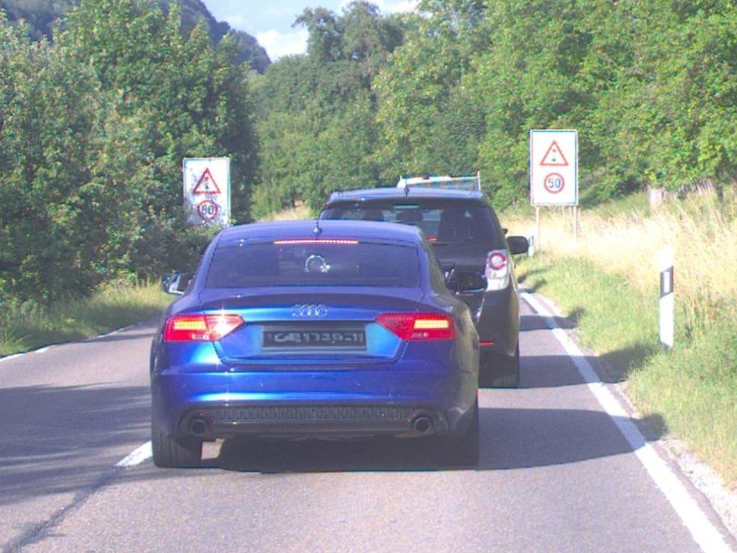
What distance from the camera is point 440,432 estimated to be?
16613 mm

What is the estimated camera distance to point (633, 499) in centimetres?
1562

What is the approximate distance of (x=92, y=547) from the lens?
44.5 feet

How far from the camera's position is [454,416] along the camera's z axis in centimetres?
1642

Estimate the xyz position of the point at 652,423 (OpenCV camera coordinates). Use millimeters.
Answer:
(1902, 975, 20667)

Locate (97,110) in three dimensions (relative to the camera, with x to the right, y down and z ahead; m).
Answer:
(-5.24, -3.20, 60.48)

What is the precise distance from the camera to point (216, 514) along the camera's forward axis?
49.2 ft

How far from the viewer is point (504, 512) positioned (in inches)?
590

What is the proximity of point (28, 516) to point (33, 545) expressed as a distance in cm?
137

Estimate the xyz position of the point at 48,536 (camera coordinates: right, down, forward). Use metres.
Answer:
(-1.44, 1.16, 14.05)

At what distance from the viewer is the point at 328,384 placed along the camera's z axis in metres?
16.4

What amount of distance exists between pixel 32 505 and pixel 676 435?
5739 millimetres

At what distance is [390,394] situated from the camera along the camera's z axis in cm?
1642

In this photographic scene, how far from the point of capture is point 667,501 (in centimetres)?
1545
